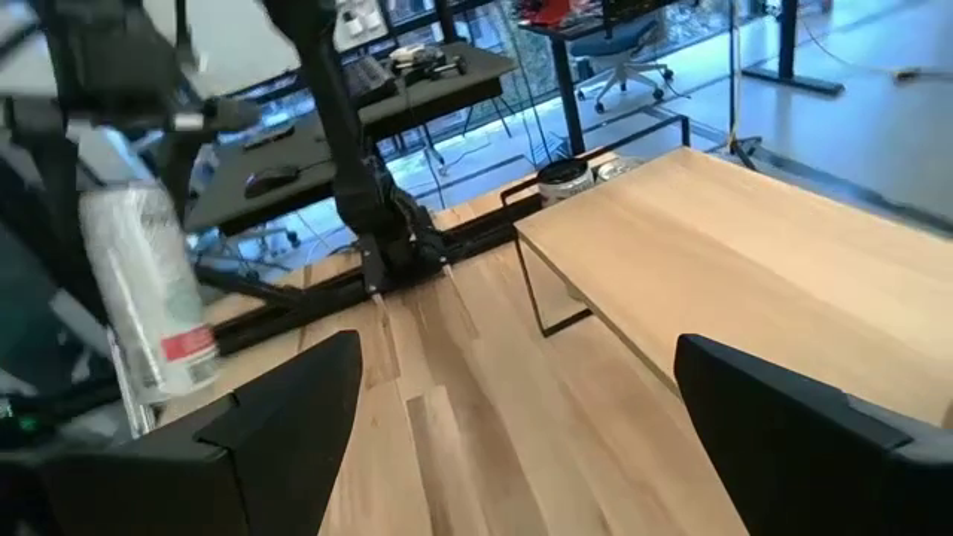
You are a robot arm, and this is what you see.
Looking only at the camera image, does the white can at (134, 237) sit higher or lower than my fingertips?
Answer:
Higher.
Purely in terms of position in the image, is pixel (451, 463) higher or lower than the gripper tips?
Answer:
Lower.
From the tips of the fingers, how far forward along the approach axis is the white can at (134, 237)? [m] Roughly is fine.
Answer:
~0.21 metres.
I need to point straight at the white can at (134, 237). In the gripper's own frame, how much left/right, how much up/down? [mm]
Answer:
Left by 248 millimetres, down by 38 millimetres.
